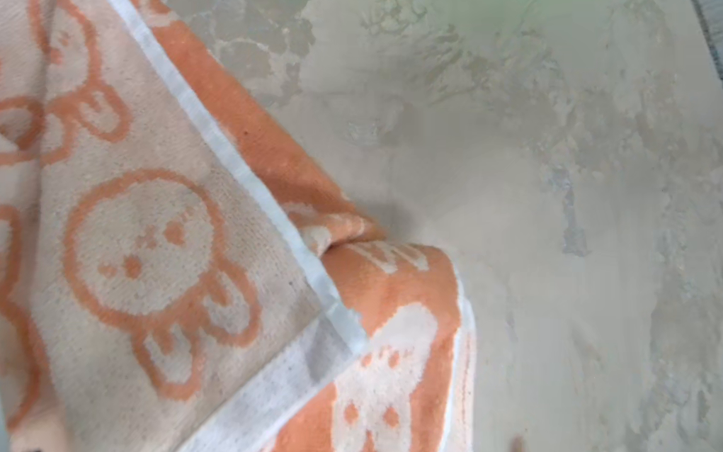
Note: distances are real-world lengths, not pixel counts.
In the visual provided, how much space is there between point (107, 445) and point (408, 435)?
0.423 ft

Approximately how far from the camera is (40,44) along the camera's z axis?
0.499 feet

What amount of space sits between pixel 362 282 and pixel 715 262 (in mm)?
403

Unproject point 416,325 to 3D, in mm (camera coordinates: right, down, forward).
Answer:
(20, 37, 210)

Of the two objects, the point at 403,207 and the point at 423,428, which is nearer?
the point at 423,428

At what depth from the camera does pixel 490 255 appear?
29.2 cm

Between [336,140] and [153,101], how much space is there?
96 millimetres

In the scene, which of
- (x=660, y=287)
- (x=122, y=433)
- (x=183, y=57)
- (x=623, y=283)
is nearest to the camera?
(x=122, y=433)

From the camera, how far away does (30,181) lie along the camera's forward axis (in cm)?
13.8

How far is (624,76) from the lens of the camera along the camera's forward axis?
412 millimetres

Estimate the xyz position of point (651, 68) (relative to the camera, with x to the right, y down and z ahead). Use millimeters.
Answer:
(240, -129, 442)

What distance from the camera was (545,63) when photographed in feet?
1.141

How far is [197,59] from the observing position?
18.0 cm

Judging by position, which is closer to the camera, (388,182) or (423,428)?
(423,428)

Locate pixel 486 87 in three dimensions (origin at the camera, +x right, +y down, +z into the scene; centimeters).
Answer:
(7.5, -8.2, 30.6)

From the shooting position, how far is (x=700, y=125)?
484 mm

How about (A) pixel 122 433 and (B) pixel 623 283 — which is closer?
(A) pixel 122 433

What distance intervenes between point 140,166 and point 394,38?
164mm

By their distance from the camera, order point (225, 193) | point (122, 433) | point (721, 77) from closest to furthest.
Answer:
1. point (122, 433)
2. point (225, 193)
3. point (721, 77)

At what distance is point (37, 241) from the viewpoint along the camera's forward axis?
13.0 cm

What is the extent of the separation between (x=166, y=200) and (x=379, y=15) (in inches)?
6.50

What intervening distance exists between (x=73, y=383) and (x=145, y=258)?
0.118ft

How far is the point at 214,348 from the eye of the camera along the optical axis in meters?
0.140
